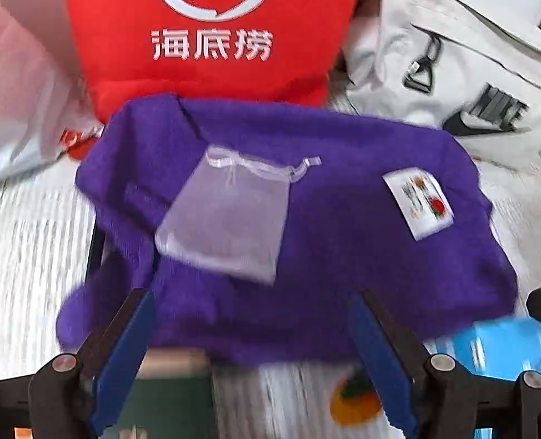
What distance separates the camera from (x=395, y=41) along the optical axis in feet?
0.971

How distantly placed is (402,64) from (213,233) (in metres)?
0.247

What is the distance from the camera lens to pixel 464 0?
25.0cm

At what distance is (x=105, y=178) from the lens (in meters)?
0.226

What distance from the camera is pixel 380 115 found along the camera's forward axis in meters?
0.337

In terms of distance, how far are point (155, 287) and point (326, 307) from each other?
122mm

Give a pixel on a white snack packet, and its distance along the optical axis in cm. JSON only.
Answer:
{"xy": [418, 202], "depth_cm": 30.4}

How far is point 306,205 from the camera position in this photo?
0.285m

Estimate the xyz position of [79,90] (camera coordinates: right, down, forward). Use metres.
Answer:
(-0.188, -0.127, 0.283)

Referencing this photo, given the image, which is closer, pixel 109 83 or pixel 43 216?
pixel 43 216

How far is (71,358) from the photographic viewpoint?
6.9 cm

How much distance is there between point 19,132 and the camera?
0.701 feet

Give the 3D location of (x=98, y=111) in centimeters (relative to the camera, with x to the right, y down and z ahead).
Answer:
(-16.4, -10.3, 28.6)

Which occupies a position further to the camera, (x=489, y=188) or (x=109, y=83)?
(x=489, y=188)

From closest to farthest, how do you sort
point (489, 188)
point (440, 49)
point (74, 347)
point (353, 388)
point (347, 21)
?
point (74, 347), point (353, 388), point (347, 21), point (440, 49), point (489, 188)

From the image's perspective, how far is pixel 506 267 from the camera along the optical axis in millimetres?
252

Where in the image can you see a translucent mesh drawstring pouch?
[229,217]

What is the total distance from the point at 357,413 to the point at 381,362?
16.5 centimetres

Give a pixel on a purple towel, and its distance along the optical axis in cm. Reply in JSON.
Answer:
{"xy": [315, 263], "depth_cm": 25.8}

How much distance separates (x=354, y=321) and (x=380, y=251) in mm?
182
